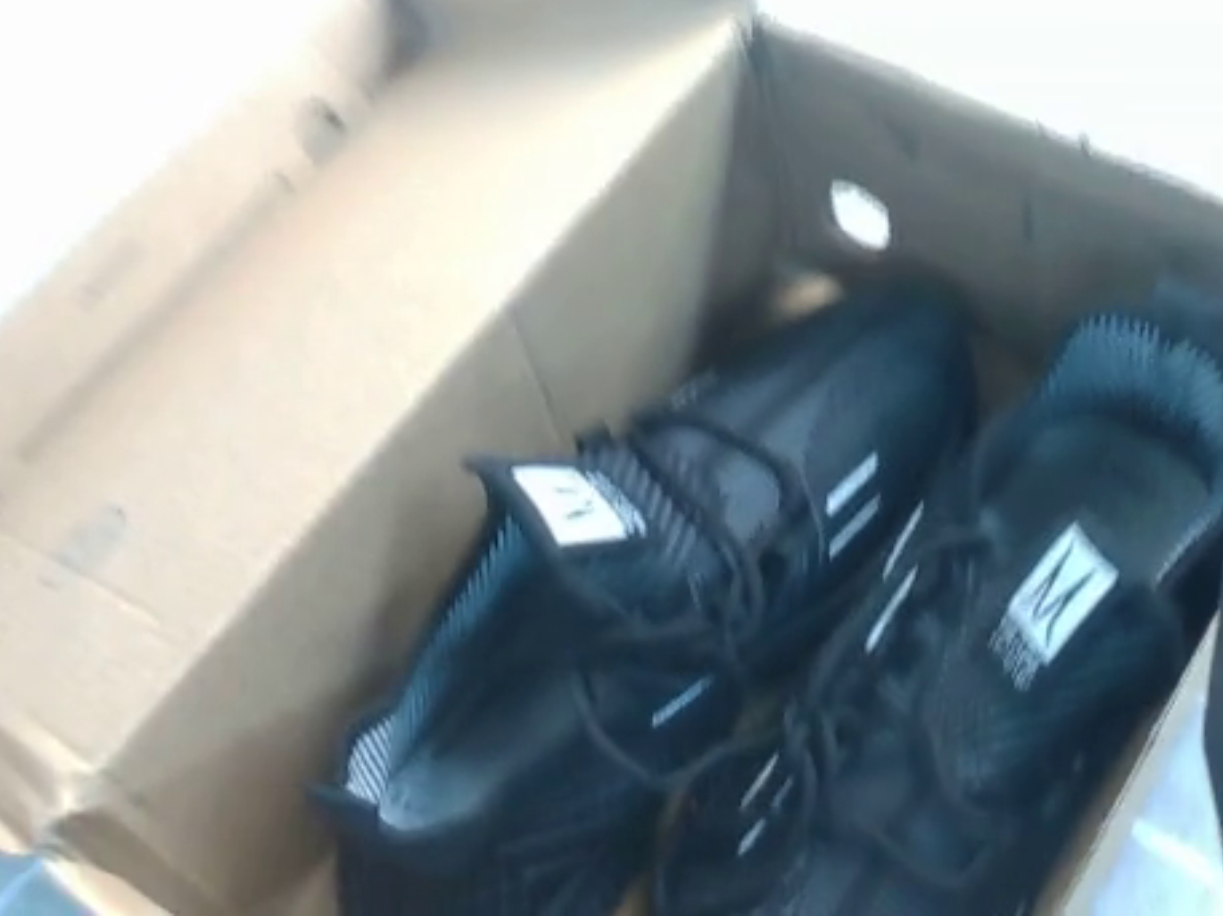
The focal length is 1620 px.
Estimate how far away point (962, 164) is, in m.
0.510
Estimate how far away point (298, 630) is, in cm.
45.1
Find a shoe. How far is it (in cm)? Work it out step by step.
Location: (670, 566)
Edges: (474, 470), (747, 686)
Apparent size = √((747 − 474)² + (686 − 470)²) = 348 px
Real size ≈ 10.3 cm
Depth = focal length × real size / apparent size = 1620 × 10.3 / 348 = 47.9 cm
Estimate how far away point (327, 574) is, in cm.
45.3
